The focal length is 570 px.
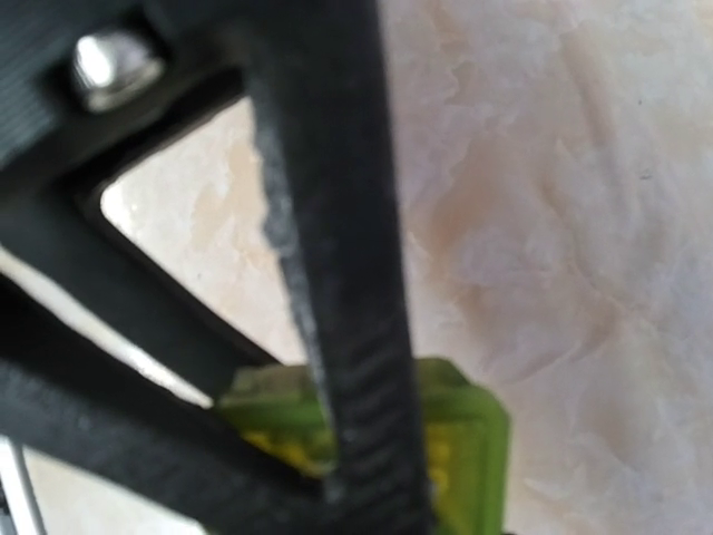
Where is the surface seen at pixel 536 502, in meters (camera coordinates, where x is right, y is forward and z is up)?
(0.076, 0.217, -0.096)

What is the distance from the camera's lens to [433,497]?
2.73 inches

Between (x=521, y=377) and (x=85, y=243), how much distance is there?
0.185 metres

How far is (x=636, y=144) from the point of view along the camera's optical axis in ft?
0.783

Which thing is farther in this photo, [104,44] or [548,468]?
[548,468]

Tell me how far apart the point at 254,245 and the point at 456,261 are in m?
0.083

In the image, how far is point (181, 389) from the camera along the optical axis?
0.736 feet

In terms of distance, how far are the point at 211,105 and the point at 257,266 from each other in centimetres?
14.9

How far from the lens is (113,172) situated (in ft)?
0.281

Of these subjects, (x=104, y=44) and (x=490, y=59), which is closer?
(x=104, y=44)

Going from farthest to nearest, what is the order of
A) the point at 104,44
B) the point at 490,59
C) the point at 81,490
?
the point at 490,59, the point at 81,490, the point at 104,44

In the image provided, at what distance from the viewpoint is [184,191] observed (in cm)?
23.6

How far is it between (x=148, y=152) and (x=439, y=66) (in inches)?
7.36

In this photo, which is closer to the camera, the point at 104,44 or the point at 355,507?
the point at 104,44

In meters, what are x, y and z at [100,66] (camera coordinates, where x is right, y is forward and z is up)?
(-0.017, 0.037, 0.014)

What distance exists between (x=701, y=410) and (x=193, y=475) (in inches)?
9.49

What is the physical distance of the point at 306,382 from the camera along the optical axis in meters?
0.076

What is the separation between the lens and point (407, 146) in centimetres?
23.8

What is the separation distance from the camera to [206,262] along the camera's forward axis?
232 millimetres

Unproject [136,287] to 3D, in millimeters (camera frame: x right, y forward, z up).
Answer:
(-34, 87, -3)

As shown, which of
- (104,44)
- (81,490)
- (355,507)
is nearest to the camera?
(104,44)

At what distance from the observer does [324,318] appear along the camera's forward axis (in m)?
0.051
